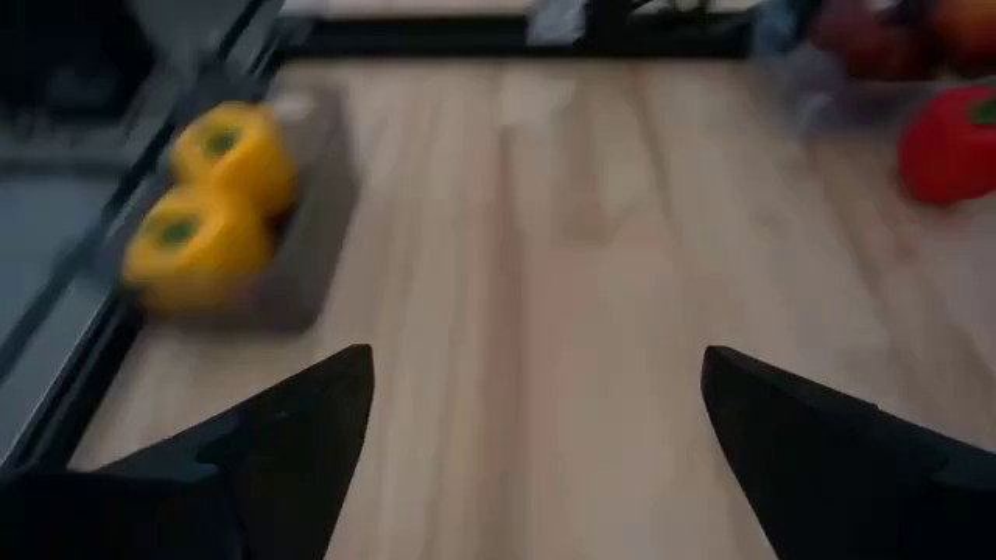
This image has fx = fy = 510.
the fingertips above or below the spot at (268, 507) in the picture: above
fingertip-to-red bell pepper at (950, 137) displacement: 309 millimetres to the right; 33 millimetres up; 276 millimetres forward
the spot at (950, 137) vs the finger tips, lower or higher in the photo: higher
